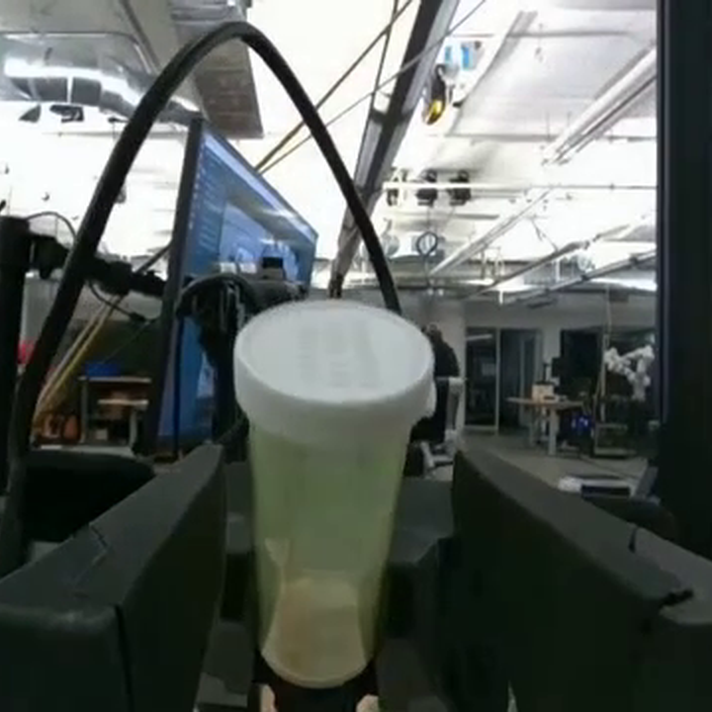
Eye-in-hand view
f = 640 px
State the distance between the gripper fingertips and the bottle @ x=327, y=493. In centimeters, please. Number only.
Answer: 2.1
